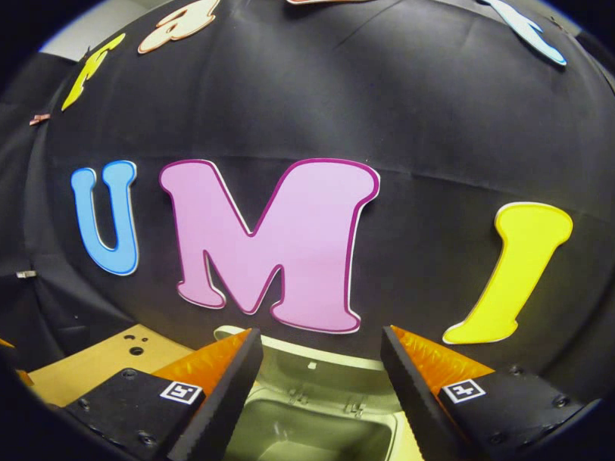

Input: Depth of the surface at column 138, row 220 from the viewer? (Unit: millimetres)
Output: Close to 401mm.
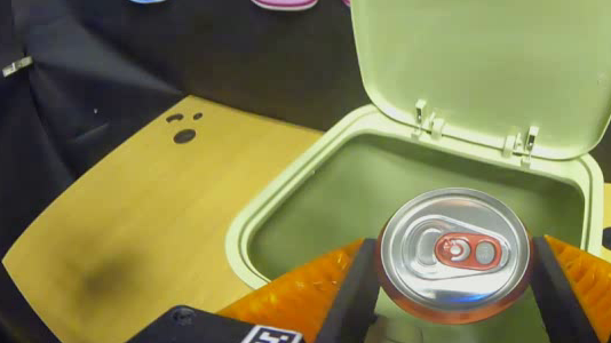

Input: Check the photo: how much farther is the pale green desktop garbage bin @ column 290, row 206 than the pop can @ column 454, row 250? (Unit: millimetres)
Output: Around 139mm deeper.
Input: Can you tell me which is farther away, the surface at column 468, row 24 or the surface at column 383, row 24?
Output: The surface at column 383, row 24 lies farther out.
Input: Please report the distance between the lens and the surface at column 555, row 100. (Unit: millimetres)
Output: About 190mm.
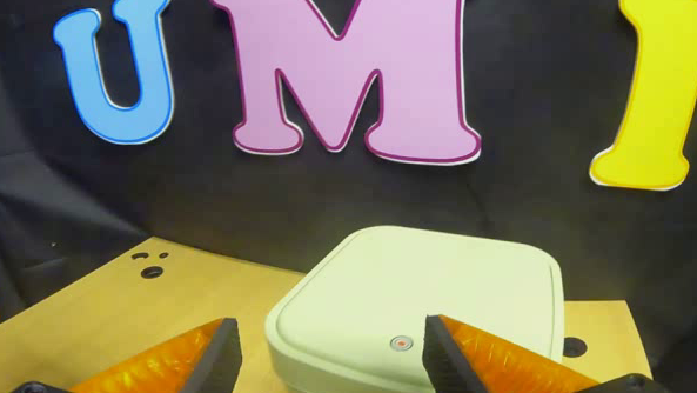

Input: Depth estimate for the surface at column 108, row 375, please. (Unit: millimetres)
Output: It's roughly 86mm from the lens.
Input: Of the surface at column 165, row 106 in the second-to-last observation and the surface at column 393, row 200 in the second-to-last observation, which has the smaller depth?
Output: The surface at column 393, row 200 in the second-to-last observation, I think.
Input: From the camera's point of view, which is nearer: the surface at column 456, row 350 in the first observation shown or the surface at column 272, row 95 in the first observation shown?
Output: Should be the surface at column 272, row 95 in the first observation shown.
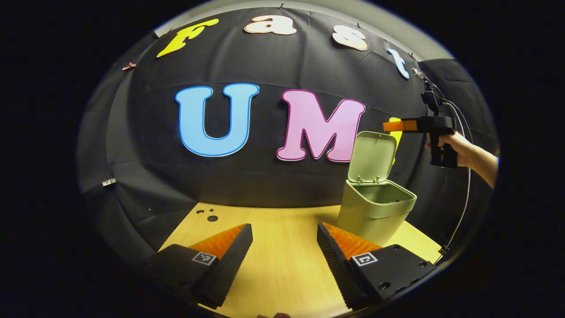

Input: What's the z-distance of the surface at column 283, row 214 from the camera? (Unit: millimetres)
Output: 641mm.
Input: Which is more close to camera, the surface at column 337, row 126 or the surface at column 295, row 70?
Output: the surface at column 295, row 70
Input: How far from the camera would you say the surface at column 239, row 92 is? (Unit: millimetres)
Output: The camera is 411mm from the surface at column 239, row 92.
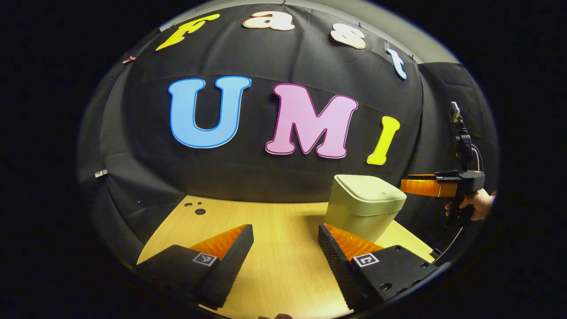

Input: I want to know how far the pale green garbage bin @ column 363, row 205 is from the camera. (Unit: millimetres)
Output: About 286mm.
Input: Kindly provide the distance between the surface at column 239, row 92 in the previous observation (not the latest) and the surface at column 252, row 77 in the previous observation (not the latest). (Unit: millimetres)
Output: About 77mm, straight-line.
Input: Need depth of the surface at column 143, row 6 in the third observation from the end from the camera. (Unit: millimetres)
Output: Roughly 451mm.
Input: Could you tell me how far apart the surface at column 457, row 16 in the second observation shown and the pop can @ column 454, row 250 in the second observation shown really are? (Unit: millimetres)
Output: My estimate is 164mm.
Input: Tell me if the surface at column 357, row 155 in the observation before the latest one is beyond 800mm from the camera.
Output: Nope
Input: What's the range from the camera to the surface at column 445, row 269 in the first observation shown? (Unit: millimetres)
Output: 288mm from the camera.
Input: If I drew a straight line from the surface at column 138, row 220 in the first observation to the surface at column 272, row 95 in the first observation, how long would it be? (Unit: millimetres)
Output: Approximately 363mm.
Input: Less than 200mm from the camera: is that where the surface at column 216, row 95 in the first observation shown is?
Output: Nope
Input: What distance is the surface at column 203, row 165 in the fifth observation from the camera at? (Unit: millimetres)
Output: About 520mm from the camera.
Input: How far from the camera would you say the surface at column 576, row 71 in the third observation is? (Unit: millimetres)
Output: Roughly 348mm.
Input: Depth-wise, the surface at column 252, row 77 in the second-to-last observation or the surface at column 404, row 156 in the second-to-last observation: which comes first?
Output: That's the surface at column 252, row 77 in the second-to-last observation.
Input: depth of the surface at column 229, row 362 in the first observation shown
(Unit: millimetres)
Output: About 98mm from the camera.
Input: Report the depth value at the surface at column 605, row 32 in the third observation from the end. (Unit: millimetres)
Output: It's roughly 308mm from the lens.
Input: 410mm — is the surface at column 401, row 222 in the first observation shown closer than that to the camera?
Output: Yep
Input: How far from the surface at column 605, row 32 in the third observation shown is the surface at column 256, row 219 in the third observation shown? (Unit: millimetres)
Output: approx 623mm
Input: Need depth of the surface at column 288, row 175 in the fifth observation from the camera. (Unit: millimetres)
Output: Approximately 607mm.
